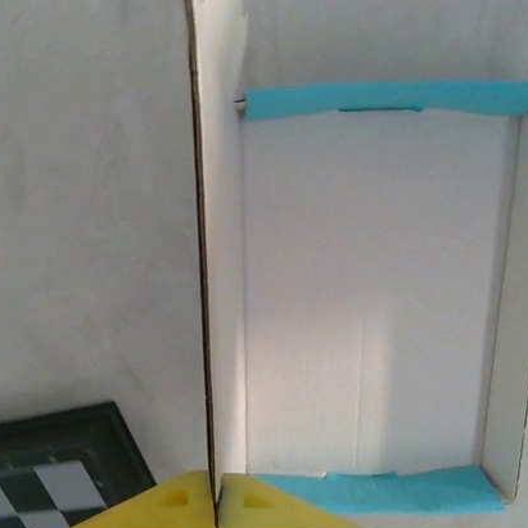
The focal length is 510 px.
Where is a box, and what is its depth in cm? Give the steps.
Position in the image: (374, 215)
Edge pixels: (345, 473), (376, 84)
Apparent size = √((376 − 345)² + (473 − 84)²) = 390 px
True size ≈ 20.9 cm
Depth = focal length × true size / apparent size = 510 × 20.9 / 390 = 27.3 cm
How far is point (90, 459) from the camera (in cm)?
33.7
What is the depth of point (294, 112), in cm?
23.9
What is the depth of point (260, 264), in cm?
26.6
